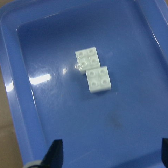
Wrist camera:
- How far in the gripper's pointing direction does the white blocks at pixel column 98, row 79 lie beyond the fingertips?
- about 80 mm
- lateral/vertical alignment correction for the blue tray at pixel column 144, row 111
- right 55 mm, then up 7 mm
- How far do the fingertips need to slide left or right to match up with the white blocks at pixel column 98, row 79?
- left 13 mm
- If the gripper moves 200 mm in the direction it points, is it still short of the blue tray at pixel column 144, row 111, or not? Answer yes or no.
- no
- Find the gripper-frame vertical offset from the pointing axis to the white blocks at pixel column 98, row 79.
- up 55 mm
